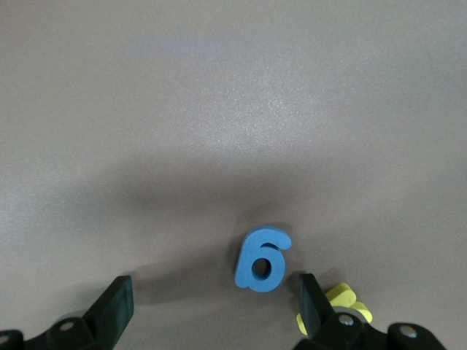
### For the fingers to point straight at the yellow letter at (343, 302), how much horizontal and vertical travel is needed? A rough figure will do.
Right by 7 centimetres, down by 0 centimetres

